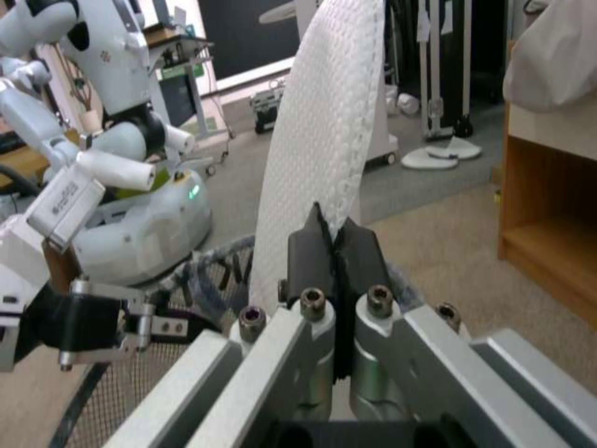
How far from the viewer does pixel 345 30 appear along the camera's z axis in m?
0.127

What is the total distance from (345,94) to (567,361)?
0.761 meters

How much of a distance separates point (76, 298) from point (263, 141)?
2.642 meters

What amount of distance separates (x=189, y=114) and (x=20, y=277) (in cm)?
303.1

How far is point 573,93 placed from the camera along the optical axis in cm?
52.6

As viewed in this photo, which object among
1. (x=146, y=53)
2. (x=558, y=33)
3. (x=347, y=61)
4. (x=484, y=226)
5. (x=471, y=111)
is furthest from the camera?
(x=471, y=111)

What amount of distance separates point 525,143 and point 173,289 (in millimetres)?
881

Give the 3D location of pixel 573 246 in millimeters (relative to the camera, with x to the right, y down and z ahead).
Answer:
(678, 40, 742)

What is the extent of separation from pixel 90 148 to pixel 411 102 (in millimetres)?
2075

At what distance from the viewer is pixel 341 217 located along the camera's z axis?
0.397 ft

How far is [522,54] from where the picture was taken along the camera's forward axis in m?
0.579

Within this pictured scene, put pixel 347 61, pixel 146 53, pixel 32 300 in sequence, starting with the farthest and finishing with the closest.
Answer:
pixel 146 53
pixel 32 300
pixel 347 61

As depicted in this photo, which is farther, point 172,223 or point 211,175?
point 211,175

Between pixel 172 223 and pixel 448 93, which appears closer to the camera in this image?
pixel 172 223

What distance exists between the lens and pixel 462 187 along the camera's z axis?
4.070ft

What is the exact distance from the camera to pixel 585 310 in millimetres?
655

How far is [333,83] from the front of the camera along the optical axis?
0.132 metres

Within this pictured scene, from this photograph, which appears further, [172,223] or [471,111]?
[471,111]

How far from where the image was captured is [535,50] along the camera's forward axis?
1.842ft

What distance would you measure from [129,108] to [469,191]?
139.2cm

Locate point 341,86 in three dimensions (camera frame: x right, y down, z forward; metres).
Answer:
(0.018, -0.042, 0.125)

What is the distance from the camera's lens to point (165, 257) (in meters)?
1.273

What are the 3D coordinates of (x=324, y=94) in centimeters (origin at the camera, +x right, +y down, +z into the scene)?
(1.2, -4.5, 13.8)
